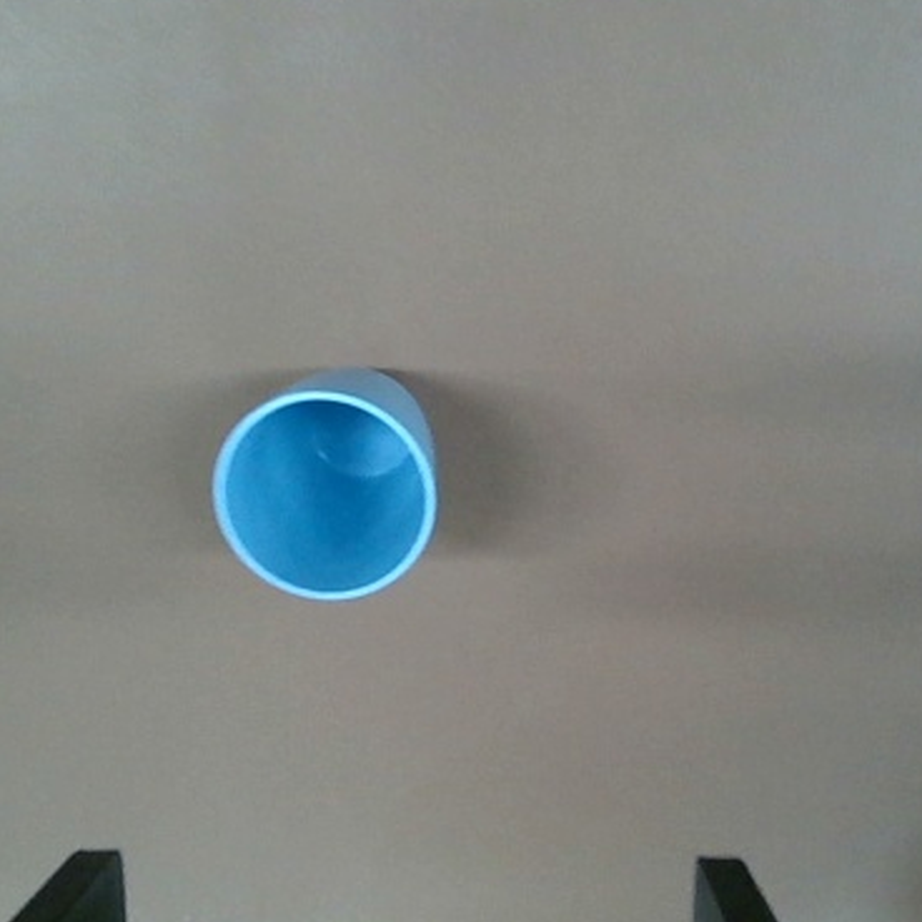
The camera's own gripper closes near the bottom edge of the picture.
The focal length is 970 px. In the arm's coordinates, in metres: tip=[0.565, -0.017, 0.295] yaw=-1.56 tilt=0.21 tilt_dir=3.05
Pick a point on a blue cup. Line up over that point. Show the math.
Blue cup: at (324, 487)
Where the gripper would land: (465, 448)
Gap right in the picture ≈ -0.063 m
Gap up in the picture ≈ -0.013 m
Picture right, in the arm's axes = (cos(yaw), sin(yaw)) = (cos(-1.56), sin(-1.56)) = (0.011, -1.000)
Picture up, in the arm's axes = (-sin(yaw), cos(yaw)) = (1.000, 0.011)
Move = gap right × picture right + gap up × picture up = -0.063 × (0.011, -1.000) + (-0.013) × (1.000, 0.011) = (-0.014, 0.063) m
New position = tip + move = (0.565, -0.017) + (-0.014, 0.063) = (0.551, 0.046) m
Length of the move = √((-0.014)² + 0.063²) = 0.065 m
Lined up already (within 0.02 m)? 0.065 ≥ 0.02, so no
